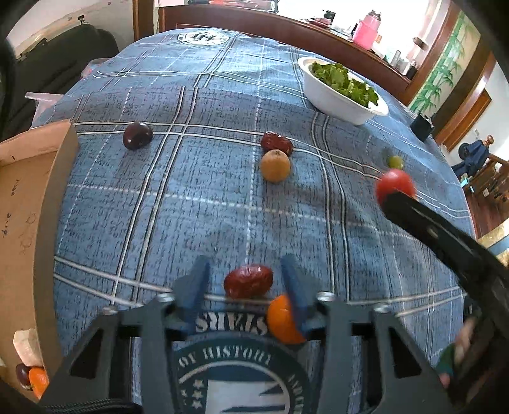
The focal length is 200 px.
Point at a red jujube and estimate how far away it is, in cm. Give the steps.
Pixel: (248, 281)
Opposite edges: (223, 281), (273, 281)
Apparent span = 273 - 223 = 50 px
Actual span ~ 3.0 cm
Depth = focal length * actual span / apparent span = 200 * 3.0 / 50 = 12.0 cm
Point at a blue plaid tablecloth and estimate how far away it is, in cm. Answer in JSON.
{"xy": [207, 197], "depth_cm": 14.9}
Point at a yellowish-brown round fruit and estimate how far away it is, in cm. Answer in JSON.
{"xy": [275, 166], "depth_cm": 15.3}
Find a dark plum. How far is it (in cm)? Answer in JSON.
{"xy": [137, 135], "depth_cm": 14.8}
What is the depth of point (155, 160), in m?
0.157
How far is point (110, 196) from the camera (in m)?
0.134
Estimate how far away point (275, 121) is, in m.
0.205
